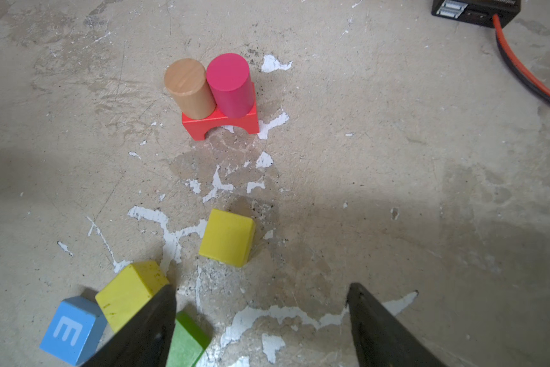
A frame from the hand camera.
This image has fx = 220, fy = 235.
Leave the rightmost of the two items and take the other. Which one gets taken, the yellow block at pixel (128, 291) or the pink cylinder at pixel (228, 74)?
the yellow block
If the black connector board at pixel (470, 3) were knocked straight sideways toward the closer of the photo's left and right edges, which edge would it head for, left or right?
right
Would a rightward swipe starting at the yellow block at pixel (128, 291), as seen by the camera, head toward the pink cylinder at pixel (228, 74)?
yes
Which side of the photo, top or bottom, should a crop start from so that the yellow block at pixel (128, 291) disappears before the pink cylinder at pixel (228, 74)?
bottom
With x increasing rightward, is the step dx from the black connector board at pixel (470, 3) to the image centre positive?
no
